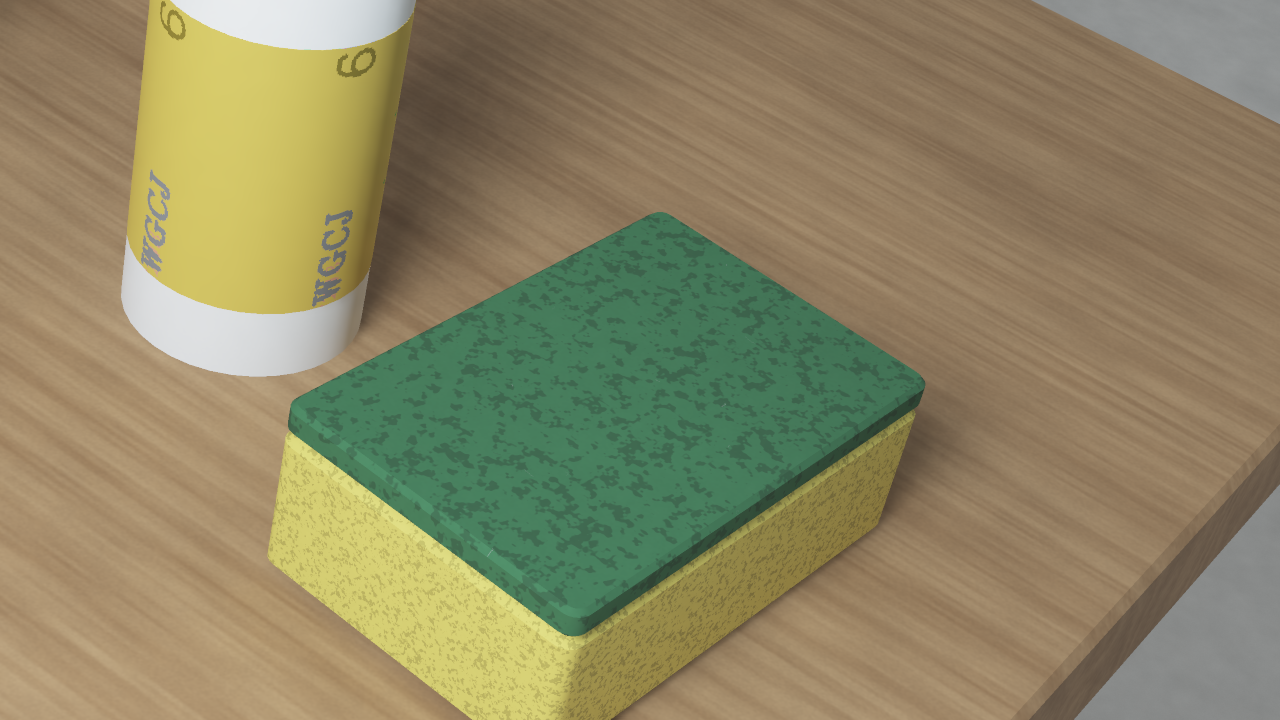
Euclidean distance the surface at (702, 530) to the sponge located at (589, 474) = 0.021 m
sensor-to-sponge located at (589, 474) distance = 0.419 m
estimated depth of the surface at (481, 612) = 0.406 m
